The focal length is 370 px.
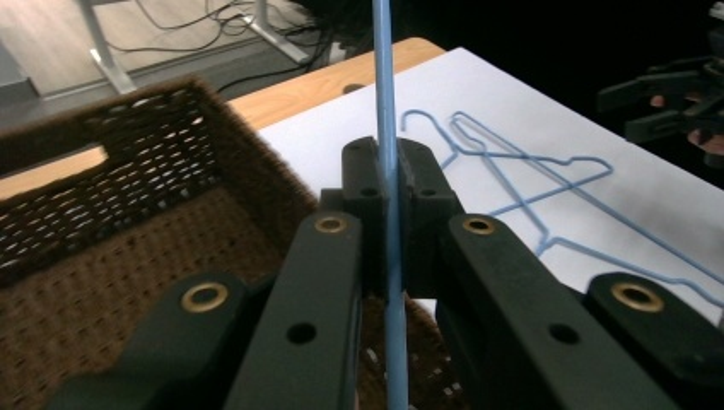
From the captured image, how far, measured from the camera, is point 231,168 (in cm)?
34.7

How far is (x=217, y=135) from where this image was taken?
1.098ft

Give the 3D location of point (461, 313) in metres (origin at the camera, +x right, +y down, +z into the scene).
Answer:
(0.021, 0.022, 0.077)

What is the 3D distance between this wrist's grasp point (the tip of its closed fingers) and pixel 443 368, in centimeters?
14.5

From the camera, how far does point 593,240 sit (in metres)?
0.42

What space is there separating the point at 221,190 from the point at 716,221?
0.60 metres

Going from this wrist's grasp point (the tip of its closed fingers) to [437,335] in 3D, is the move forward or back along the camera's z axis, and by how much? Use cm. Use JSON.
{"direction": "forward", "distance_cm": 9.0}

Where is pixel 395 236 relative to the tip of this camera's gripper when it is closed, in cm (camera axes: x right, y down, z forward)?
(0.4, 1.3, -1.1)

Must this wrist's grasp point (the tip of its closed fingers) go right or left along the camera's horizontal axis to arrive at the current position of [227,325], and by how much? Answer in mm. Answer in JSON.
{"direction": "left", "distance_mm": 26}

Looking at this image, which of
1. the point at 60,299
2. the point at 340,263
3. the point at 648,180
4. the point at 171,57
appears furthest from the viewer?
the point at 171,57

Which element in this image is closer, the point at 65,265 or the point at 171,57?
the point at 65,265

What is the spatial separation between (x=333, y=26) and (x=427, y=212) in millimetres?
2208

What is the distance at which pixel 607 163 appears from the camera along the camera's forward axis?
518 millimetres

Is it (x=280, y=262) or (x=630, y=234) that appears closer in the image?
(x=280, y=262)

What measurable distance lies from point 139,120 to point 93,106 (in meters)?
0.04

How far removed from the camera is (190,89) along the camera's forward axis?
1.029 feet

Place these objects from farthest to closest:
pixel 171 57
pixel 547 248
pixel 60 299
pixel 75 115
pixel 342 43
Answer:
pixel 342 43 → pixel 171 57 → pixel 547 248 → pixel 60 299 → pixel 75 115

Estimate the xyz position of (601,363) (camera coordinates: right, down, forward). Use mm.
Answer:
(31, 20, 47)

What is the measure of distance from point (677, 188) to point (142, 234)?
0.65 m

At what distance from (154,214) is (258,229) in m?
0.10

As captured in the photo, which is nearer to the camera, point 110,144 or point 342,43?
point 110,144

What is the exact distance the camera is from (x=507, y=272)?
0.217ft

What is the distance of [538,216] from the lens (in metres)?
0.43

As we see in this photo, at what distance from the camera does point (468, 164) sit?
48.0cm

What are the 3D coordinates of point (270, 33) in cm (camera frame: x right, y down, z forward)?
(-48.8, -91.7, 196.8)

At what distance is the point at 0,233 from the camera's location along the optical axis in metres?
0.28

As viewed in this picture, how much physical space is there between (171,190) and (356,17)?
6.045 feet
